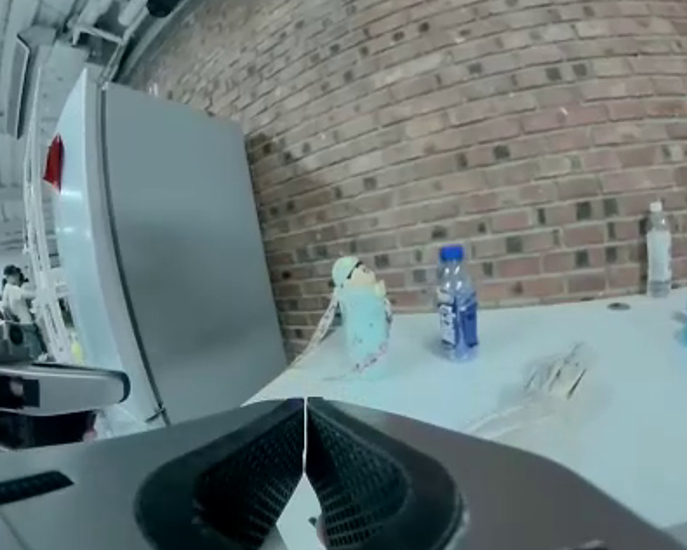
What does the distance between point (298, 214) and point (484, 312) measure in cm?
64.9

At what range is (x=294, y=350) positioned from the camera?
101.3 centimetres

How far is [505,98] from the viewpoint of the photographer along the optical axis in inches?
22.20

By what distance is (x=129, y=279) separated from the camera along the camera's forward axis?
0.466 meters

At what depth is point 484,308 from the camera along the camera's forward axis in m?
0.699

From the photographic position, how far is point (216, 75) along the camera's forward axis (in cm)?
91.4

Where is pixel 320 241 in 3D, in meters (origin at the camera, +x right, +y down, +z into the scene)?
(-0.074, -0.113, 0.869)

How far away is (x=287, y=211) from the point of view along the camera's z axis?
2.953 feet

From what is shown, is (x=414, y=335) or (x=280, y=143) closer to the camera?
(x=414, y=335)

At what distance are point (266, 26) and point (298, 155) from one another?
0.587 meters

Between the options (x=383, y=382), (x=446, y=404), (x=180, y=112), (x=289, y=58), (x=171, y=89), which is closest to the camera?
(x=446, y=404)

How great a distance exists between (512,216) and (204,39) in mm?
1499

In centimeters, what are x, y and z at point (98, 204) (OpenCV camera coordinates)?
(-50.7, -15.0, 40.0)

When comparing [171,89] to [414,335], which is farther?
[171,89]

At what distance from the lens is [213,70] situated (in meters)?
0.917

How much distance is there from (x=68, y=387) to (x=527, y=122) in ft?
2.995

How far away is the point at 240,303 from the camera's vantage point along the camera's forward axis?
2.530ft

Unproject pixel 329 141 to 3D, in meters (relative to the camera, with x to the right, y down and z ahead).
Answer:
(-0.036, -0.423, 0.784)

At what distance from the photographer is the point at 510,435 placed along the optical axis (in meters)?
0.264

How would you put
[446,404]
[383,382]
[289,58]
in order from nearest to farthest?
[446,404]
[383,382]
[289,58]

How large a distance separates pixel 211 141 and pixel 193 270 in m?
0.416

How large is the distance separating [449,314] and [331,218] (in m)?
0.510
